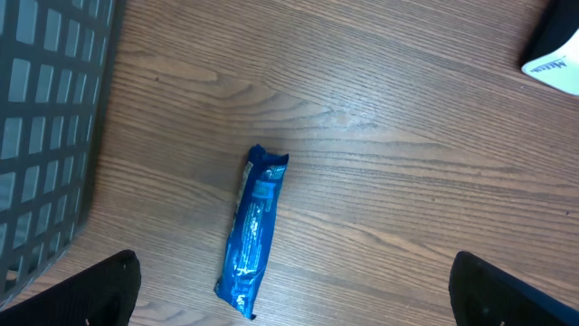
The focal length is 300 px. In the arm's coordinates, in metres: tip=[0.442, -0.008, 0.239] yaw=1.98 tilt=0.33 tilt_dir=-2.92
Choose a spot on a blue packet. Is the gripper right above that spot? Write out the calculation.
Blue packet: pixel (266, 166)
Spot straight below the gripper: (276, 171)
Offset right in the picture ≈ -0.010 m
Offset up in the picture ≈ 0.004 m
Picture right, in the arm's axes = (cos(yaw), sin(yaw)) = (cos(1.98), sin(1.98)) = (-0.398, 0.917)
Picture up, in the arm's axes = (-sin(yaw), cos(yaw)) = (-0.917, -0.398)
Move = offset right · picture right + offset up · picture up = -0.010 · (-0.398, 0.917) + 0.004 · (-0.917, -0.398) = (0.000, -0.011) m
Goal = tip + move = (0.442, -0.008) + (0.000, -0.011) = (0.442, -0.019) m
Length of the move = √(0.000² + (-0.011)²) = 0.011 m
Lined up (within 0.02 m)? 0.011 < 0.02, so yes
